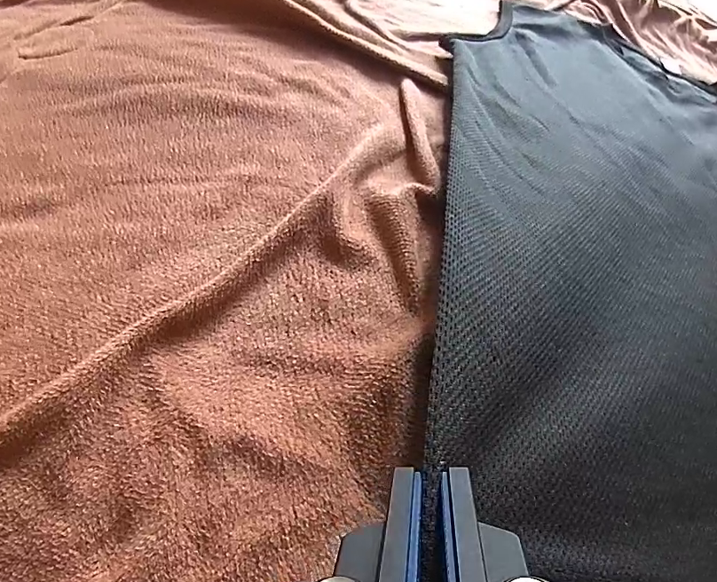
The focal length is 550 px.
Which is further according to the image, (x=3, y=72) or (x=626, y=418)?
(x=3, y=72)

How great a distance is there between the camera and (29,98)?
241 millimetres

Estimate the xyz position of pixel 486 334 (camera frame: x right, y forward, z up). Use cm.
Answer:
(4.4, 18.4, -1.5)

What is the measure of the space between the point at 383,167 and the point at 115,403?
161mm

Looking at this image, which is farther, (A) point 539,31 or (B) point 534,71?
(A) point 539,31

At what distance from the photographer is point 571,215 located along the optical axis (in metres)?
0.252

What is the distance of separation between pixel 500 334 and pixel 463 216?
0.195 ft

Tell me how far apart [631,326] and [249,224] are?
0.163 m

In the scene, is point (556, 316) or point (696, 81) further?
point (696, 81)

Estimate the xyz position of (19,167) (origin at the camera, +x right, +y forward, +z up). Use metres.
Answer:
(-0.153, 0.208, 0.058)

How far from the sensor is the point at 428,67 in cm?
33.4

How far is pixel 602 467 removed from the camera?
0.531 feet

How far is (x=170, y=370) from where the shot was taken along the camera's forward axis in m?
0.158

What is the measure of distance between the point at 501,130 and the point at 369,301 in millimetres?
151

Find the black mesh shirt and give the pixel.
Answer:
(642, 294)

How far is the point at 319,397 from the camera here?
16.4 centimetres

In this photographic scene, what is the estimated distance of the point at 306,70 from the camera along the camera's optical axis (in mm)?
299

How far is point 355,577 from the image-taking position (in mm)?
81
